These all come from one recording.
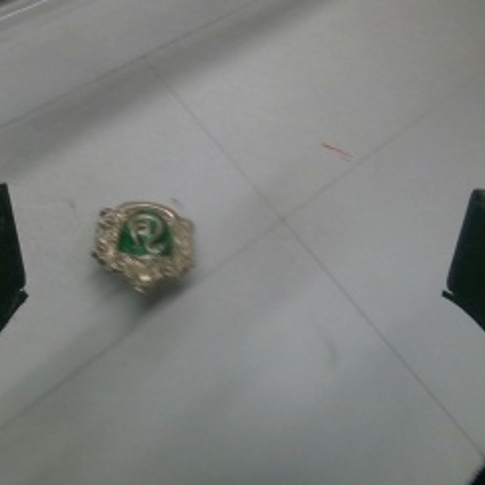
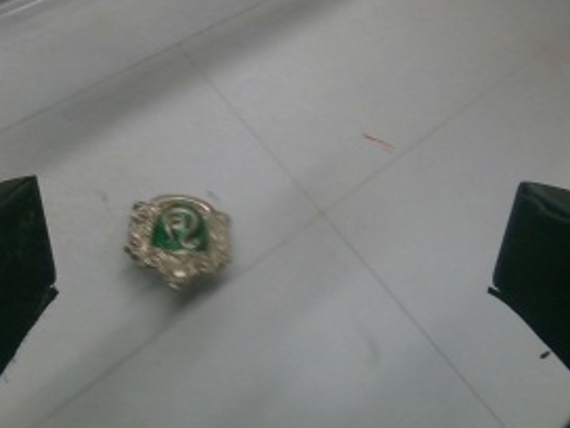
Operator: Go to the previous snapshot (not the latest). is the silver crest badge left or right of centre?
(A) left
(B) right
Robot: A
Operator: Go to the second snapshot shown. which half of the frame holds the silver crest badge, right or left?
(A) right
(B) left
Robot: B
